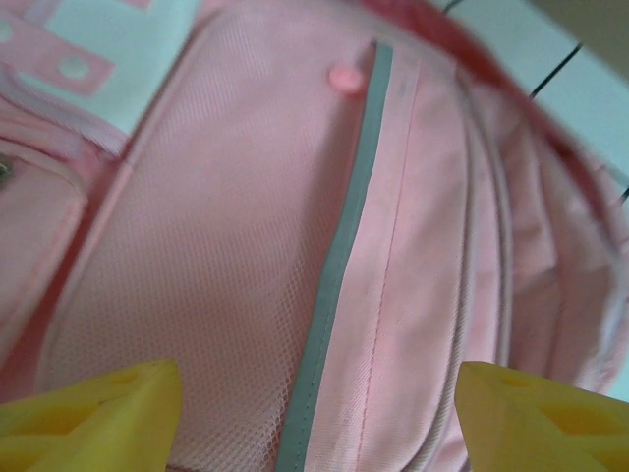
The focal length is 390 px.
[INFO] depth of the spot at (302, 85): 7.4 in
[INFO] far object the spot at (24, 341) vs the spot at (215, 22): The spot at (215, 22)
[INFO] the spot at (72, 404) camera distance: 2.8 in
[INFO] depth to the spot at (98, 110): 6.2 in
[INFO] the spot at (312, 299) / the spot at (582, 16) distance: 15.0 in
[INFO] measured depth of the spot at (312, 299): 5.7 in
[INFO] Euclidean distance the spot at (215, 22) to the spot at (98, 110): 2.9 in
